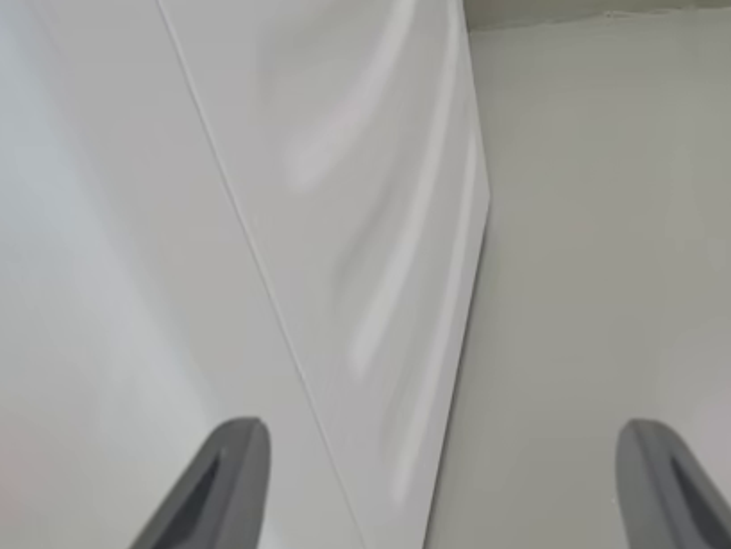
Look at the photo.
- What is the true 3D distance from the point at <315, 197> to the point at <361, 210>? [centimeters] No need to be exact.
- 5 cm
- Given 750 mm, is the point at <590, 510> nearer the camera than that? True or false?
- true
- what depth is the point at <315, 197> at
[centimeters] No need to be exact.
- 32 cm
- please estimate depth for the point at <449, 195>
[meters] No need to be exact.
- 0.55 m
